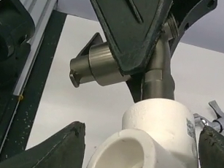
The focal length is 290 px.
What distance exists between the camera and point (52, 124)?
48.0cm

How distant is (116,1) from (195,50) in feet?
1.85

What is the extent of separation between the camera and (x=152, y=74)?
167 mm

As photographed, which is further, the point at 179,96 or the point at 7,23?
the point at 179,96

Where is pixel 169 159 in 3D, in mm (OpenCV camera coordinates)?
(22, 29, 105)

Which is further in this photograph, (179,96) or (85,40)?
(85,40)

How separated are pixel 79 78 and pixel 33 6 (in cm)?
54.3

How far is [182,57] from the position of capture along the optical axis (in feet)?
2.25

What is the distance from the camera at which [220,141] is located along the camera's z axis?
0.11m

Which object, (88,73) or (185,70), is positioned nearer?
(88,73)

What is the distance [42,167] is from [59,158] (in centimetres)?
1.7

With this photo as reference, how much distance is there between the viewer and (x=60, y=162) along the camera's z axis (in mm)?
110

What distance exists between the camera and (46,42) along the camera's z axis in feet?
2.04

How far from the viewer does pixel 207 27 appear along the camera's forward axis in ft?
2.52

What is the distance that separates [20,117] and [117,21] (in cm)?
35.0

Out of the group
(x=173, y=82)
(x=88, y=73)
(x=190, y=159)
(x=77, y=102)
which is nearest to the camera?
(x=190, y=159)

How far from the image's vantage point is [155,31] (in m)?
0.17

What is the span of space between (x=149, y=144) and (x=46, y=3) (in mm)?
668

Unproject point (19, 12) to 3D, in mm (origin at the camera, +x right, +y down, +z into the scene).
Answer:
(-132, -103, 433)

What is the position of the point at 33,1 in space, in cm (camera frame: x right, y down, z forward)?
(-18.3, -19.4, 70.2)

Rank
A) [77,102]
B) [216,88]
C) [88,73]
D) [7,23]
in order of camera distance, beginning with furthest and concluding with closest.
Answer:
[216,88]
[77,102]
[7,23]
[88,73]

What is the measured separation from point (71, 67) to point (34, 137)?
289 mm

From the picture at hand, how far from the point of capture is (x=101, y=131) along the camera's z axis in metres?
0.49
